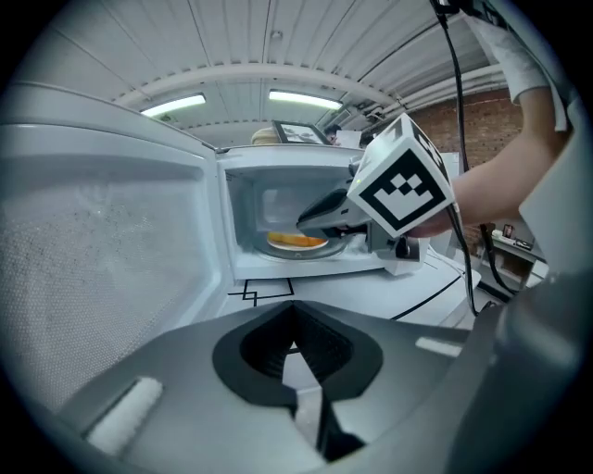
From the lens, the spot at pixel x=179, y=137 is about 10.2 centimetres away.
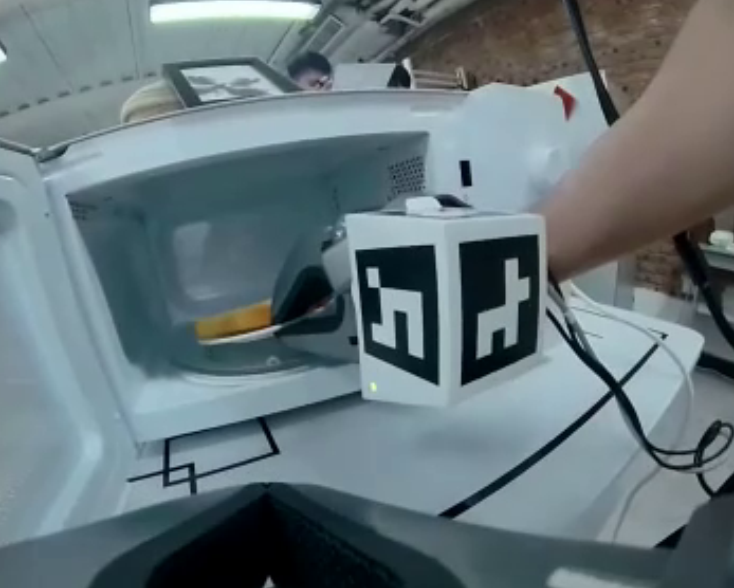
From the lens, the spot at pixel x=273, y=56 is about 303.0 centimetres away.
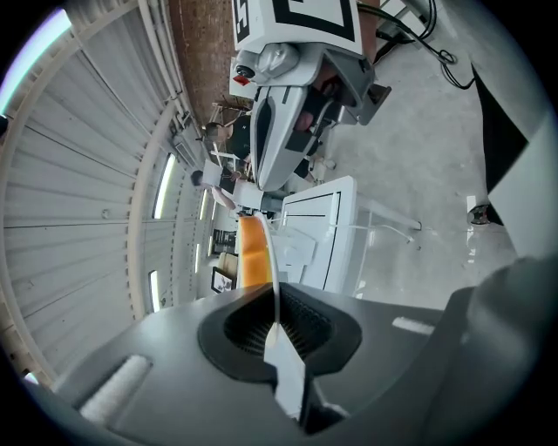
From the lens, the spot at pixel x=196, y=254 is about 420.4 centimetres away.
